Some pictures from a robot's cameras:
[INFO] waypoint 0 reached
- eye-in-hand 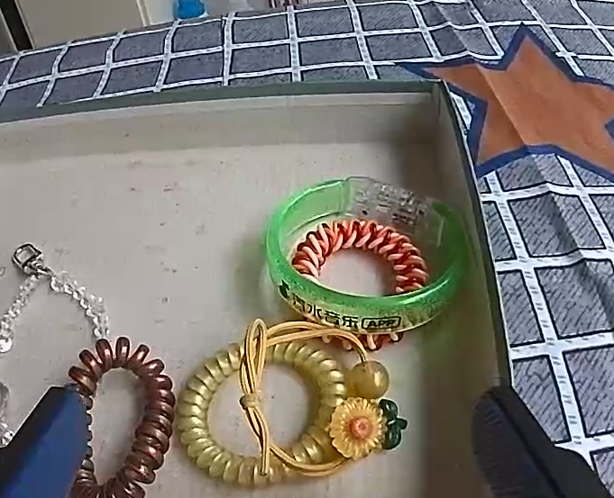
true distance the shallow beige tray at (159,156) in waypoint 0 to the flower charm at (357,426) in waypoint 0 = 17.5 cm
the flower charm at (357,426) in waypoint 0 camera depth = 16.4 cm
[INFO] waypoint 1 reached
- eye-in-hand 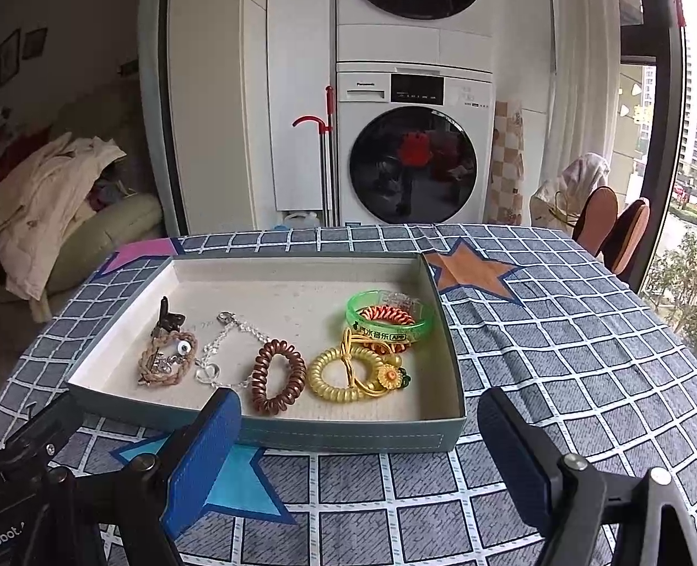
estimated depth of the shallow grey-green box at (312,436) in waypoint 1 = 18.0 cm
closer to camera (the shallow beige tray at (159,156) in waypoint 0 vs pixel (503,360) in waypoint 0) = pixel (503,360) in waypoint 0
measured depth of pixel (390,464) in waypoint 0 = 16.6 cm
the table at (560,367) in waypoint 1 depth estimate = 24.3 cm
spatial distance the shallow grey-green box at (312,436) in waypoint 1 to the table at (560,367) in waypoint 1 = 21.2 cm
